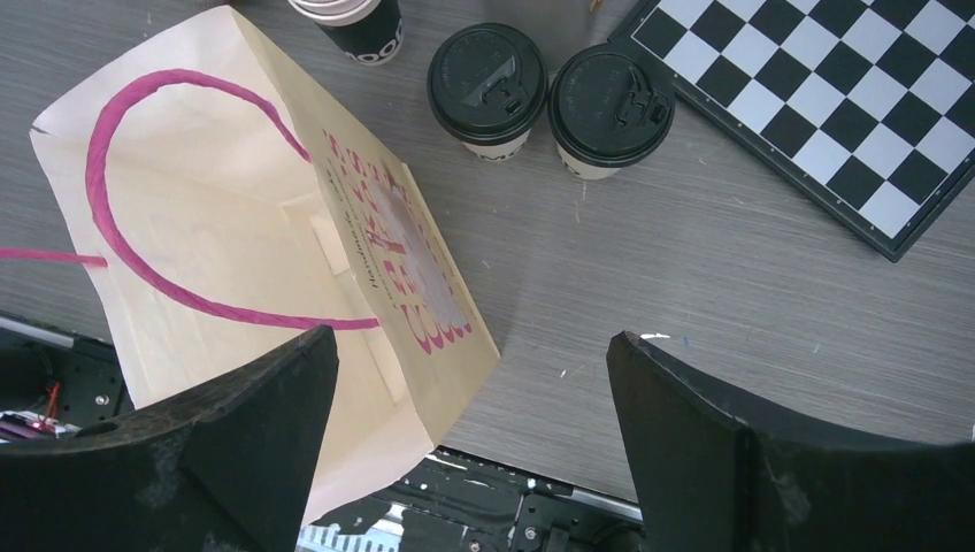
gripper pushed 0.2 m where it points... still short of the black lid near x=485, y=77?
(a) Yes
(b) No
a
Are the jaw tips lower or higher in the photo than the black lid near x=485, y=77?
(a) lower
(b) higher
a
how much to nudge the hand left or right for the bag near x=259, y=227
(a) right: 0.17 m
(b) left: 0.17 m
b
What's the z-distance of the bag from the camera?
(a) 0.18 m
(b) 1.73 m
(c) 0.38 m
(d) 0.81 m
c
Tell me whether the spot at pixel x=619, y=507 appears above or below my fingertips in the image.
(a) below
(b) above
a
